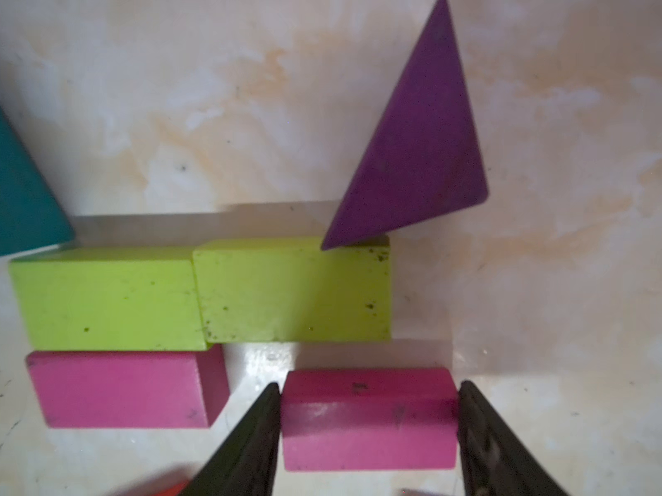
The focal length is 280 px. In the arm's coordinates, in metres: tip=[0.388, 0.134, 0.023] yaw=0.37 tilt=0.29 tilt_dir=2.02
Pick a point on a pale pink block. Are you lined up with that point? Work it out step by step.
Pale pink block: pixel (362, 419)
Going straight down, the gripper lands at: (361, 402)
Offset right in the picture: about 0.000 m
Offset up in the picture: about -0.002 m
Picture right, in the arm's axes = (cos(yaw), sin(yaw)) = (cos(0.37), sin(0.37)) = (0.932, 0.362)
Picture up, in the arm's axes = (-sin(yaw), cos(yaw)) = (-0.362, 0.932)
Move = offset right * picture right + offset up * picture up = 0.000 * (0.932, 0.362) + (-0.002) * (-0.362, 0.932) = (0.001, -0.002) m
Target = tip + move = (0.388, 0.134) + (0.001, -0.002) = (0.389, 0.132) m
Distance to move = sqrt(0.001^2 + (-0.002)^2) = 0.002 m
Lined up (within 0.02 m)? 0.002 < 0.02, so yes
